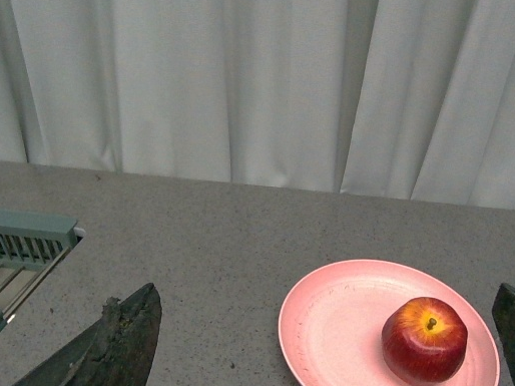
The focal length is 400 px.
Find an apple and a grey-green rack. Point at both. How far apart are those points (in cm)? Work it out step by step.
Apple: at (424, 341), depth ~ 36.0 cm
Grey-green rack: at (15, 238), depth ~ 61.7 cm
Offset across the image ~ 55.2 cm
Depth offset = 61.7 - 36.0 = 25.7 cm
Distance = sqrt(offset across the image**2 + depth offset**2) = sqrt(55.2**2 + 25.7**2) = 60.9 cm
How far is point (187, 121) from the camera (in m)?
0.690
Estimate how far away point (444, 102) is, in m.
0.603
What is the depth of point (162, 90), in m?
0.665
